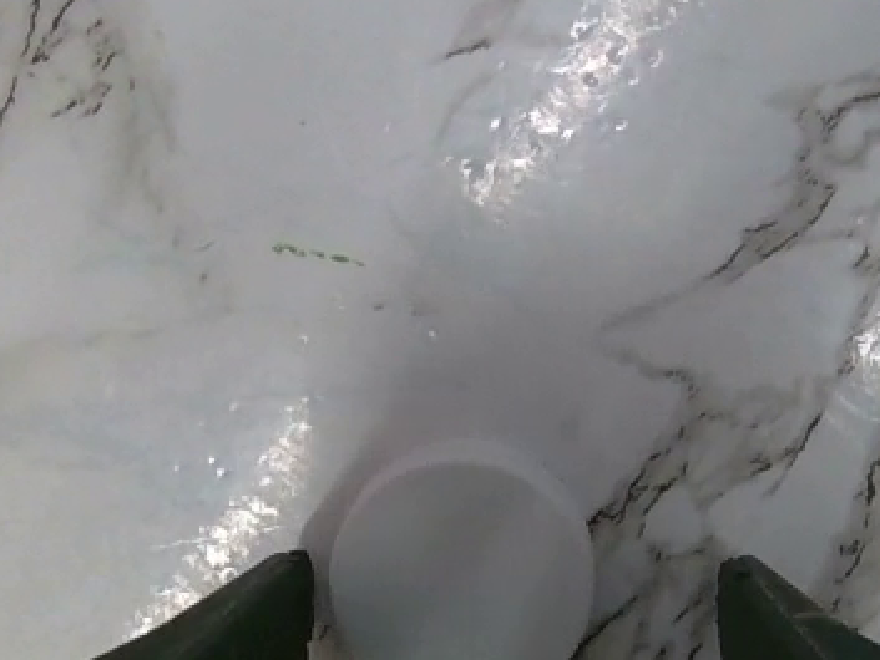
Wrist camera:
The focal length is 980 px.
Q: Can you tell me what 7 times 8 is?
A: It's 56.
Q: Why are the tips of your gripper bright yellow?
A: They aren't yellow; the gripper tips in view are dark, close to black.
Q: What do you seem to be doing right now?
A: I seem to be picking up or setting down a round white object with my gripper.
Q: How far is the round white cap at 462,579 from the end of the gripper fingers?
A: 0.008 m.
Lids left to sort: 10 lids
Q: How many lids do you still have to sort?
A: 10 lids
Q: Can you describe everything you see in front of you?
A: I see a glossy, pale marble-patterned surface with dark veins and bright patches of reflected light. A round, smooth white object that looks like a cap or lid is at the bottom, with a dark gripper finger on each side of it. There is also a thin, broken green mark on the surface.
